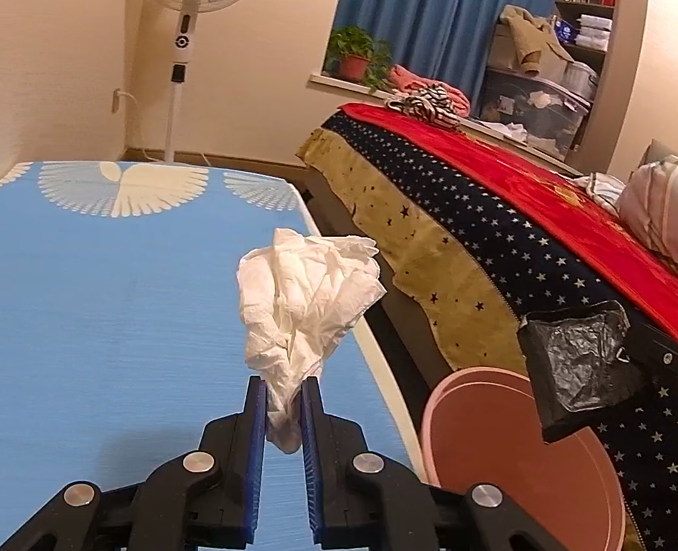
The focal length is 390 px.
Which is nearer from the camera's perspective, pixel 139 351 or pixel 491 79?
pixel 139 351

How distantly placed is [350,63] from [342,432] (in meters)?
2.007

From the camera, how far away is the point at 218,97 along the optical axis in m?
1.444

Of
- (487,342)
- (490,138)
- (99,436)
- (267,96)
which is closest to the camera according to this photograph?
(99,436)

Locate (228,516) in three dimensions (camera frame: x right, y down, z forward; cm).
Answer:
(-2.0, 4.6, 6.2)

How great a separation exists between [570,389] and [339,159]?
1006 mm

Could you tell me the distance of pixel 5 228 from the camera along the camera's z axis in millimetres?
322

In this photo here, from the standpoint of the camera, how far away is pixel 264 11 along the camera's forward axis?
4.265 feet

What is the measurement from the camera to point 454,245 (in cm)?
60.2

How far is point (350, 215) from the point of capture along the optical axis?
957 millimetres

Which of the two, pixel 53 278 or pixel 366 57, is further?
pixel 366 57

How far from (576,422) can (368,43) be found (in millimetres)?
1980

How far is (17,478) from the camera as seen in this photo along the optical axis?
139 millimetres

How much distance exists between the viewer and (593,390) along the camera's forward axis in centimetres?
16.5

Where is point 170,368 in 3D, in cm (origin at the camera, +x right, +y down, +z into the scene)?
(-12.0, 6.7, 25.5)

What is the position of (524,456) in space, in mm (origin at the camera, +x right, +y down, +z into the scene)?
(228, 209, 389)

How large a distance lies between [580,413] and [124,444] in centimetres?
25.5

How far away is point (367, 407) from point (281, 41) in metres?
1.582

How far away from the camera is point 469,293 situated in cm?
55.6

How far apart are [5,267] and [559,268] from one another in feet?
2.010

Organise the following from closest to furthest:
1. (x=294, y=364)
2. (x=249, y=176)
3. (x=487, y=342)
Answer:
(x=294, y=364) → (x=487, y=342) → (x=249, y=176)

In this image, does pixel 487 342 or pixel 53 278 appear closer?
pixel 53 278

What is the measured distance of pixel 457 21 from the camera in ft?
6.934
